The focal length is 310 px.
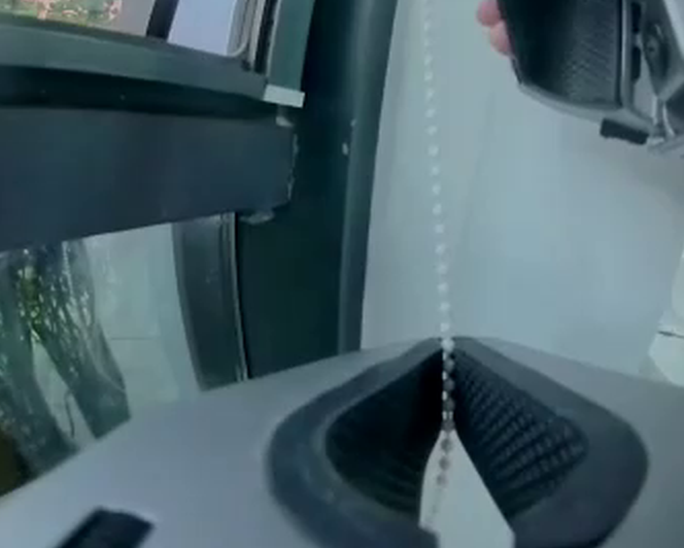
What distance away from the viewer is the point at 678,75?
0.03 meters

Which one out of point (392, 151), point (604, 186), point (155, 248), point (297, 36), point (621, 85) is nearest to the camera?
point (621, 85)

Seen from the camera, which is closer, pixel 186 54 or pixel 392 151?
pixel 186 54

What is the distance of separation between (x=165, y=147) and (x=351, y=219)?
0.13 m

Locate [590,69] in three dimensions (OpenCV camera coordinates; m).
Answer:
(0.079, -0.066, 0.065)

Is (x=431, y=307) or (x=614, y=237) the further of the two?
(x=431, y=307)

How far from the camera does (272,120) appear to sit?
0.21 m

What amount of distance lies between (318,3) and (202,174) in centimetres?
15.1

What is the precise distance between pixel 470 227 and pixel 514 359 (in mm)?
137

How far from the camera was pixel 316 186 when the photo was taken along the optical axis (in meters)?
0.23

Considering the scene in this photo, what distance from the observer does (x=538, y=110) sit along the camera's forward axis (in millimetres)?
147

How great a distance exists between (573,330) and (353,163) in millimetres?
198

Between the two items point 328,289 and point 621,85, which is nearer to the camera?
point 621,85

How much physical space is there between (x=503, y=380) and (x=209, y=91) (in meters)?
0.19

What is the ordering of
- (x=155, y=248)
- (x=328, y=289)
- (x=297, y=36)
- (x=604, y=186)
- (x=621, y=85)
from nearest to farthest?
(x=621, y=85) → (x=604, y=186) → (x=297, y=36) → (x=328, y=289) → (x=155, y=248)

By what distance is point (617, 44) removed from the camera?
54mm

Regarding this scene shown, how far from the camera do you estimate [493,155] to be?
0.18m

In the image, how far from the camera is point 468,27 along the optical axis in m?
0.15

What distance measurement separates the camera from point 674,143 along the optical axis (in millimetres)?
53

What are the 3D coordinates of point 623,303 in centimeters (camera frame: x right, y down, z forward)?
(17.8, 3.2, 15.3)

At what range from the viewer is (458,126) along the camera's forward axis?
185 millimetres

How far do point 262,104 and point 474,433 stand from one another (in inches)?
8.90

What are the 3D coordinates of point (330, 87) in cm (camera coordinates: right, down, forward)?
(-1.5, -12.9, 19.8)
